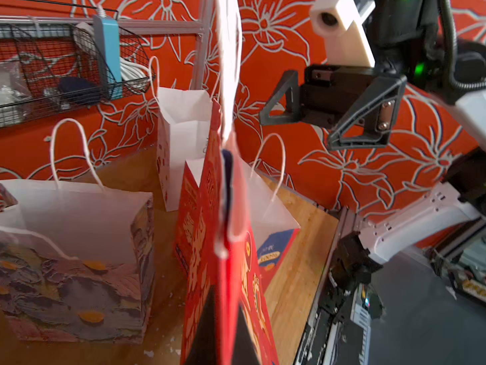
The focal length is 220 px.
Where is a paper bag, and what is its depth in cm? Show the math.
Pixel: (70, 283)
Opposite edges: (3, 180), (145, 328)
Apparent span = sqrt((145 - 3)^2 + (328 - 180)^2) = 205 px
Real span ≈ 29.8 cm
Distance = focal length * real span / apparent span = 220 * 29.8 / 205 = 32.0 cm
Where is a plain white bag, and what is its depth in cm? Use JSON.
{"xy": [186, 106], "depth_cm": 69.8}
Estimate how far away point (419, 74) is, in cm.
28.1
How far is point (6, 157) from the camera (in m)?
0.534
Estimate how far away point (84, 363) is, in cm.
38.5
